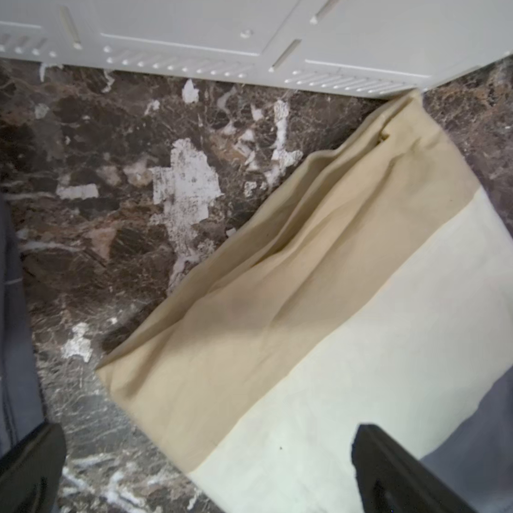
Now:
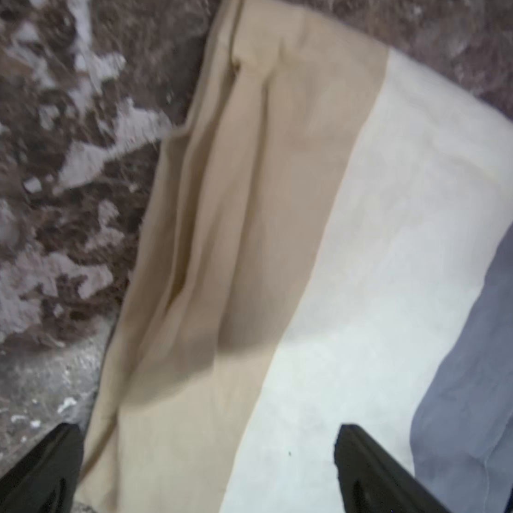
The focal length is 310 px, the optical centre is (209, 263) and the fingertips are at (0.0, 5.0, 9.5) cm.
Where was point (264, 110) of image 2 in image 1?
[387, 173]
